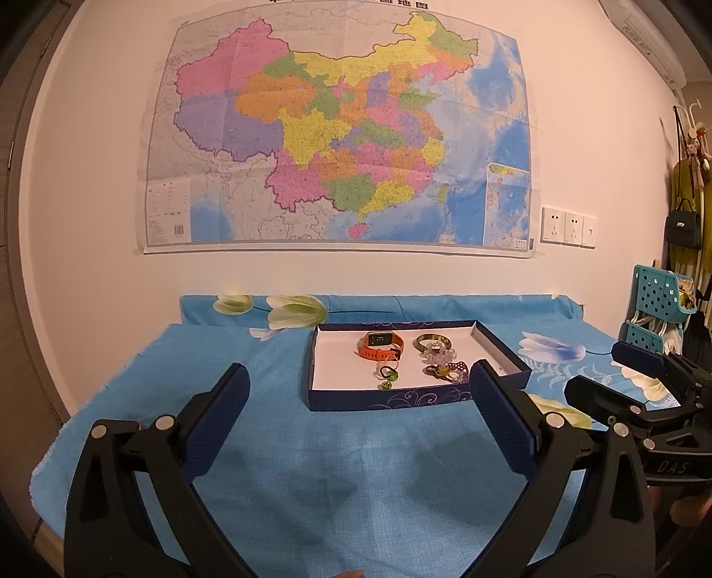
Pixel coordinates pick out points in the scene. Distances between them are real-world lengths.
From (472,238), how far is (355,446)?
476mm

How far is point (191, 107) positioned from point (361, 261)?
20.45 inches

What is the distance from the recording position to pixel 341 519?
15.7cm

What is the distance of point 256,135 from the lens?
45.7 cm

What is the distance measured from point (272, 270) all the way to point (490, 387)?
0.503m

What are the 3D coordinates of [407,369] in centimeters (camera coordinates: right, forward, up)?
(7.1, 37.8, -11.9)

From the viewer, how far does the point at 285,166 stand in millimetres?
482

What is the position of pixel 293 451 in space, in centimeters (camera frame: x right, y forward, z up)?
(-6.3, 22.6, -16.1)

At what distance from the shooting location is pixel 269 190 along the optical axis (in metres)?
0.491

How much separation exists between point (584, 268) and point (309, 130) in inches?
31.74

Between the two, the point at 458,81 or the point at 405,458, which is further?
the point at 458,81

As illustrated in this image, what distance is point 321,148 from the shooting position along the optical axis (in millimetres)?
476

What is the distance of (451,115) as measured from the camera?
18.49 inches

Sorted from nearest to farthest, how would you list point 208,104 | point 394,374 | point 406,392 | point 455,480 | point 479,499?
point 479,499, point 455,480, point 406,392, point 394,374, point 208,104

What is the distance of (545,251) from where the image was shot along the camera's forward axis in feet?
1.874

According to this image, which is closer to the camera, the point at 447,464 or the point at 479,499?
the point at 479,499

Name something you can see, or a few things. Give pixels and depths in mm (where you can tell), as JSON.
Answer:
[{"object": "orange watch", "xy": [381, 345]}, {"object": "clear bead bracelet", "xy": [438, 355]}, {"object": "dark blue tray", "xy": [387, 398], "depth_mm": 290}, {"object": "teal basket rack", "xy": [659, 307]}]

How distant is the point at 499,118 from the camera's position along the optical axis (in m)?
0.477
